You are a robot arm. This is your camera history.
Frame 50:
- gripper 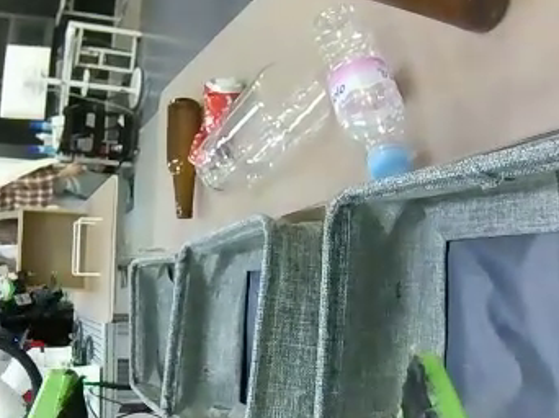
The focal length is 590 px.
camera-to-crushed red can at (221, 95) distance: 0.80 m
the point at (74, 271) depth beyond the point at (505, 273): 2.28 m
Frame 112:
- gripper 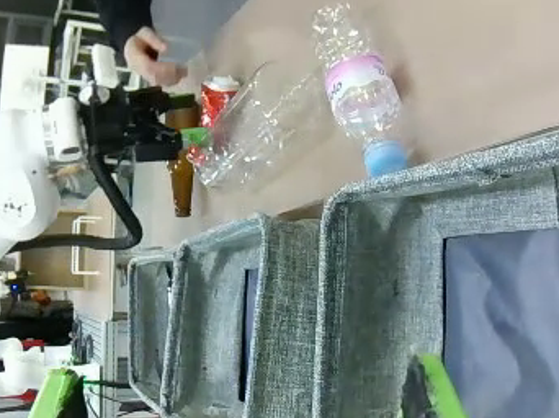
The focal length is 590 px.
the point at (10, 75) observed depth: 4.93 m
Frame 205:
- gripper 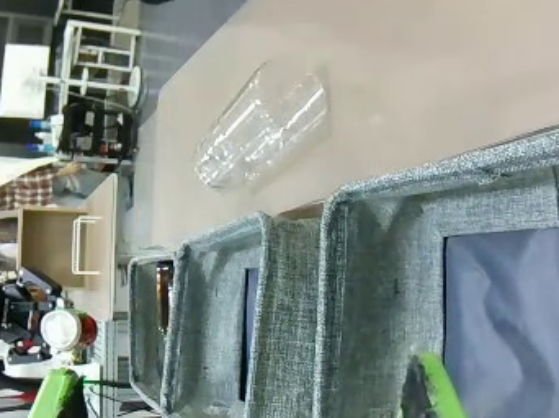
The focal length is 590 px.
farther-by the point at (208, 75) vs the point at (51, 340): 0.23 m
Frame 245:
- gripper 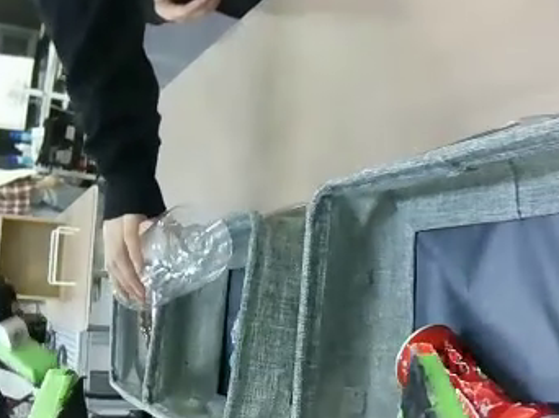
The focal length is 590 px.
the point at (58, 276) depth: 2.56 m
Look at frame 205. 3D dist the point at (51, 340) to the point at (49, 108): 4.76 m
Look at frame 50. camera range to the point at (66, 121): 4.88 m
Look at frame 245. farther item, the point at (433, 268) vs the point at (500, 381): the point at (433, 268)
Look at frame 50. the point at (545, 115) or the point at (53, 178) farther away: the point at (53, 178)
